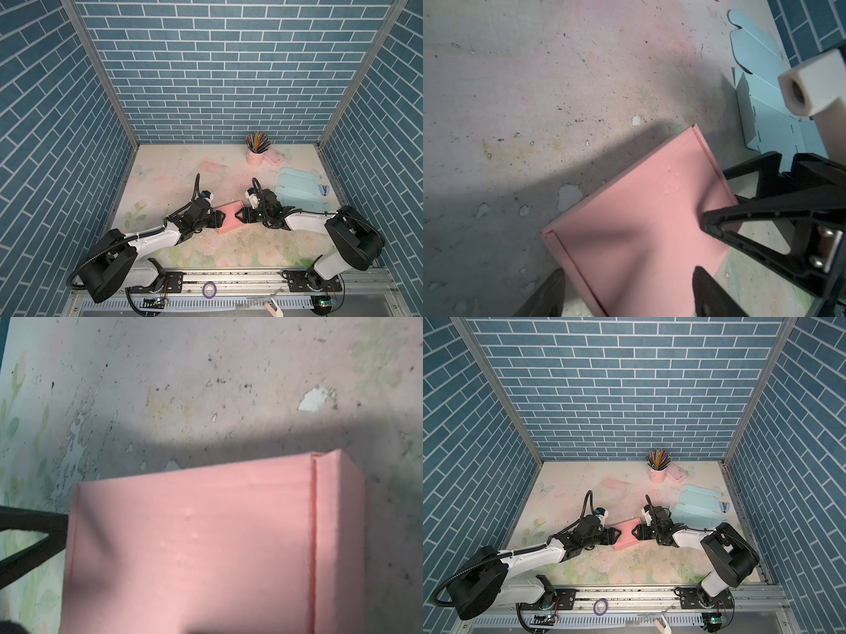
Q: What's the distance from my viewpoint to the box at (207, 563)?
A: 9.4 centimetres
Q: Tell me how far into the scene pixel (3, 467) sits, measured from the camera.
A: 45.8 centimetres
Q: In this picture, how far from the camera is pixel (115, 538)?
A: 13.5 centimetres
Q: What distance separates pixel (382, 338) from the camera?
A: 10.2 centimetres
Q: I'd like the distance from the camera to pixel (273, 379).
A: 13.7 centimetres
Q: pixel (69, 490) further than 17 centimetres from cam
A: Yep
